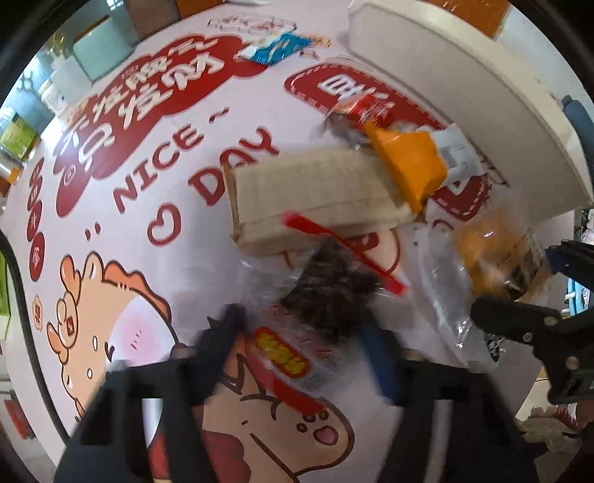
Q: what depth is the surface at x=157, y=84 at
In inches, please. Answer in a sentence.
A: The distance between the lens and the surface at x=157, y=84 is 7.1 inches.
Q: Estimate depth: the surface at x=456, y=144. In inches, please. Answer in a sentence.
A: The surface at x=456, y=144 sits 4.8 inches from the camera.
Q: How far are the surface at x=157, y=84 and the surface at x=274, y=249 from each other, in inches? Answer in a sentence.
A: Going straight from the surface at x=157, y=84 to the surface at x=274, y=249 covers 10.2 inches.
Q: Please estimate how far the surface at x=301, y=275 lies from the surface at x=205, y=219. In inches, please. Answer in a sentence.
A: The Euclidean distance from the surface at x=301, y=275 to the surface at x=205, y=219 measures 2.8 inches.
